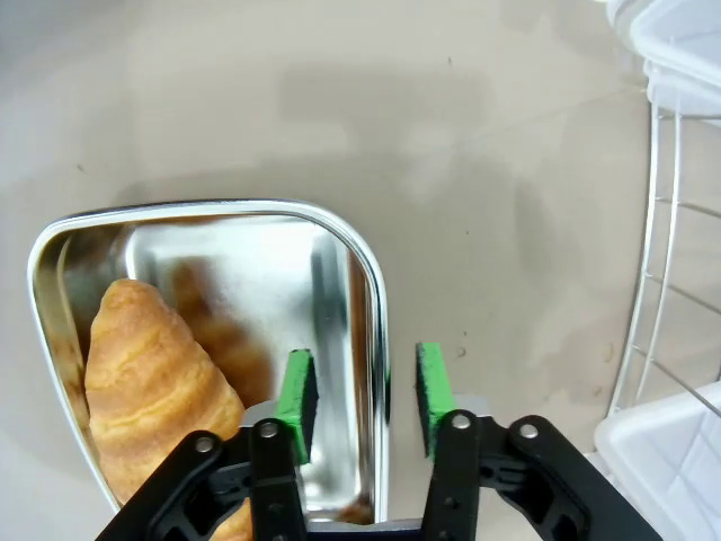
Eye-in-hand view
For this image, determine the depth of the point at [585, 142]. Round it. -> It's 0.15 meters away.
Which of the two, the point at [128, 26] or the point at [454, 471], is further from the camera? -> The point at [128, 26] lies farther out.
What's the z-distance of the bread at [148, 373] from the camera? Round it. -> Roughly 0.13 meters.
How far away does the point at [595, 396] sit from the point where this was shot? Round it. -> That's 0.18 meters.
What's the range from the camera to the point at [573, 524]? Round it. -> I'd estimate 0.07 meters.
